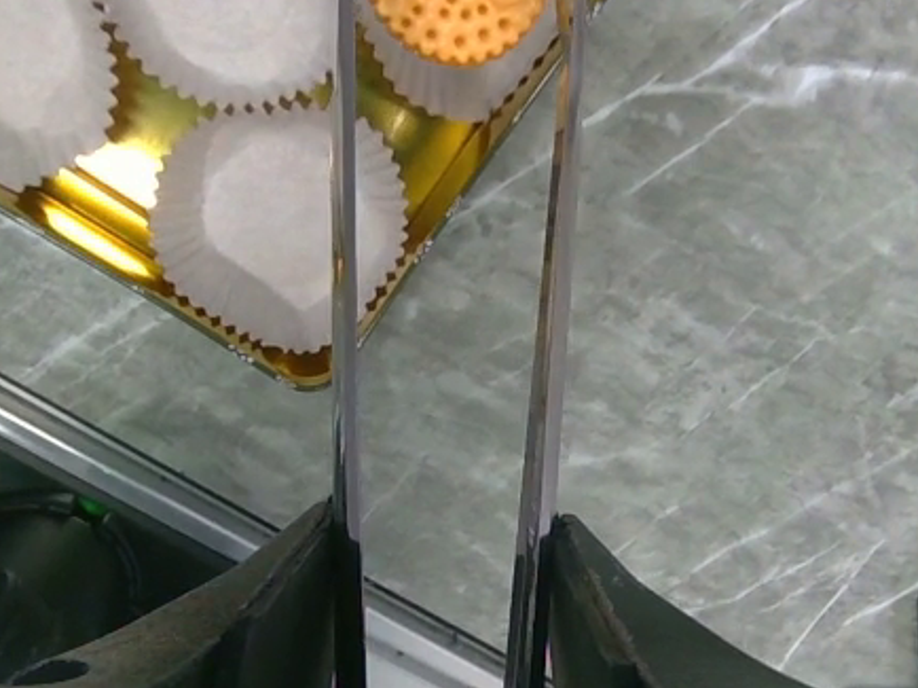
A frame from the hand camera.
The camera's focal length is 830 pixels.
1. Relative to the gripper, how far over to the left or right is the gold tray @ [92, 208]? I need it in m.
It's 0.115 m to the left.
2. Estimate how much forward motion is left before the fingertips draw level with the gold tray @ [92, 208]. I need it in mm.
Around 129 mm forward.
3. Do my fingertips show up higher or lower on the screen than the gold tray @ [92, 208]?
In the 2D image, the fingertips appear lower than the gold tray @ [92, 208].
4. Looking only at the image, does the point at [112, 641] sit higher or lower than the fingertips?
The point at [112, 641] is lower in the image.
